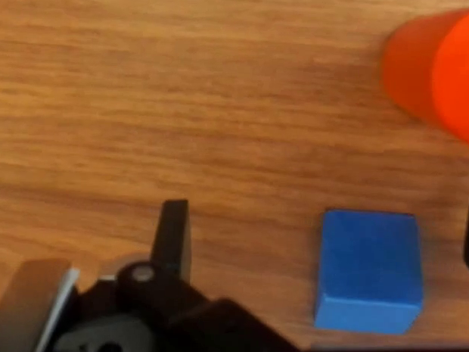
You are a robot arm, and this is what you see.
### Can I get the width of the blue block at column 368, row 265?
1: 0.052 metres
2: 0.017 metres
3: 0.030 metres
3

